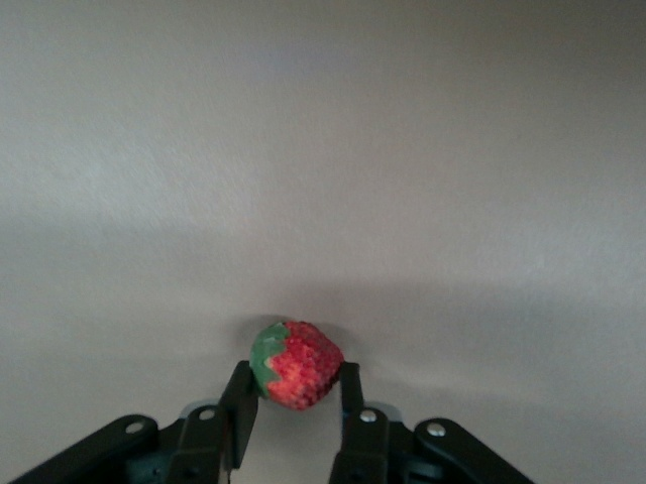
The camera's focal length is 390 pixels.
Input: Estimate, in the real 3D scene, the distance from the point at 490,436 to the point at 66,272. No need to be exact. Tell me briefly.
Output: Approximately 20cm.
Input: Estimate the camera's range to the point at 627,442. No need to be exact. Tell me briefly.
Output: Looks like 17cm.
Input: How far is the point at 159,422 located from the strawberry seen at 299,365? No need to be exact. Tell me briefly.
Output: Roughly 7cm in a straight line.
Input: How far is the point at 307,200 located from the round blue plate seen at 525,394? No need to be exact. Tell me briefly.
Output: I don't see a round blue plate.
